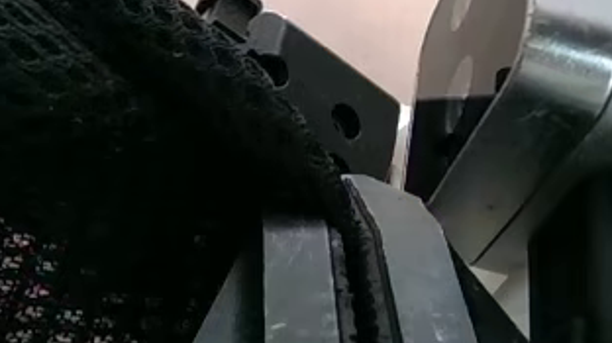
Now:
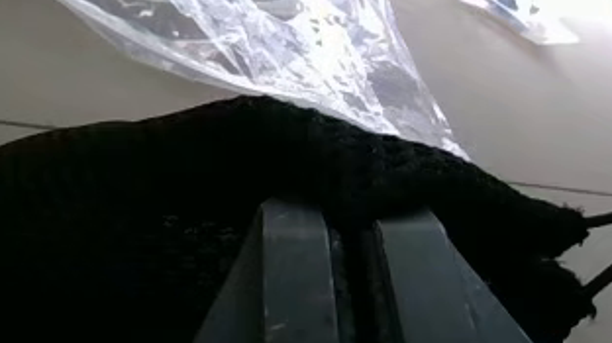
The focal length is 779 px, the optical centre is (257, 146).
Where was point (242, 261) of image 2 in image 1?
on the gripper
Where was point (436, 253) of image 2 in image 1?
on the gripper
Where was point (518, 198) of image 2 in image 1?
on the gripper
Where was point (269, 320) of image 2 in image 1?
on the gripper
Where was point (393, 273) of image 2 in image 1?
on the gripper
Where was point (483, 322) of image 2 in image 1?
on the gripper
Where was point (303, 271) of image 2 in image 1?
on the gripper
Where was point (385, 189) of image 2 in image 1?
on the gripper
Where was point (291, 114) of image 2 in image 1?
on the gripper
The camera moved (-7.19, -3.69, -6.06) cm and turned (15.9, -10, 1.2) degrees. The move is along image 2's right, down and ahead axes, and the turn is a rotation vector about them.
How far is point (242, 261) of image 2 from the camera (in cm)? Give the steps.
In image 1: it moves with the camera, so can't triangulate
Depth: about 7.7 cm
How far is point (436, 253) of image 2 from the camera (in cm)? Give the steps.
In image 1: it moves with the camera, so can't triangulate
Depth: about 7.4 cm
